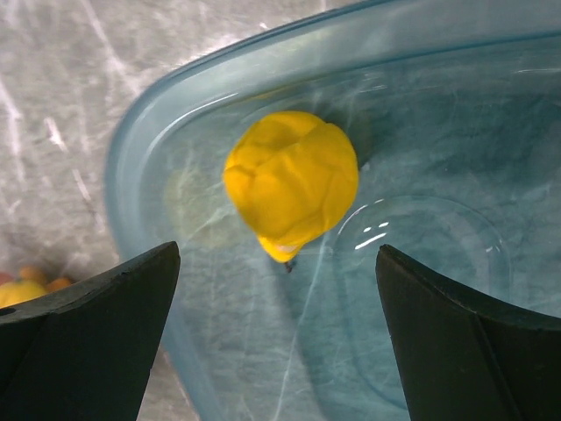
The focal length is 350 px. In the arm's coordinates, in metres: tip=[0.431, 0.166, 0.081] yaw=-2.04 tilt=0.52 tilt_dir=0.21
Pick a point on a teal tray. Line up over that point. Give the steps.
Teal tray: pixel (158, 123)
Going straight down, the gripper lands at: (275, 250)
Error right in the picture ≈ -0.105 m
Error up in the picture ≈ 0.034 m
Picture right, in the arm's axes = (cos(yaw), sin(yaw)) = (cos(-2.04), sin(-2.04)) = (-0.452, -0.892)
Picture up, in the arm's axes = (-sin(yaw), cos(yaw)) = (0.892, -0.452)
Move = error right · picture right + error up · picture up = -0.105 · (-0.452, -0.892) + 0.034 · (0.892, -0.452) = (0.078, 0.078) m
New position = tip + move = (0.431, 0.166) + (0.078, 0.078) = (0.509, 0.244) m
Distance to move = √(0.078² + 0.078²) = 0.110 m
Lined up before moving (within 0.02 m)? 0.110 ≥ 0.02, so no
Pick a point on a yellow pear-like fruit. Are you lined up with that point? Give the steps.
Yellow pear-like fruit: pixel (291, 181)
Going straight down, the gripper lands at: (275, 250)
Error right in the picture ≈ 0.005 m
Error up in the picture ≈ 0.030 m
Picture right, in the arm's axes = (cos(yaw), sin(yaw)) = (cos(-2.04), sin(-2.04)) = (-0.452, -0.892)
Picture up, in the arm's axes = (-sin(yaw), cos(yaw)) = (0.892, -0.452)
Move = error right · picture right + error up · picture up = 0.005 · (-0.452, -0.892) + 0.030 · (0.892, -0.452) = (0.024, -0.018) m
New position = tip + move = (0.431, 0.166) + (0.024, -0.018) = (0.455, 0.148) m
Distance to move = √(0.024² + (-0.018)²) = 0.030 m
Lined up (within 0.02 m)? 0.030 ≥ 0.02, so no
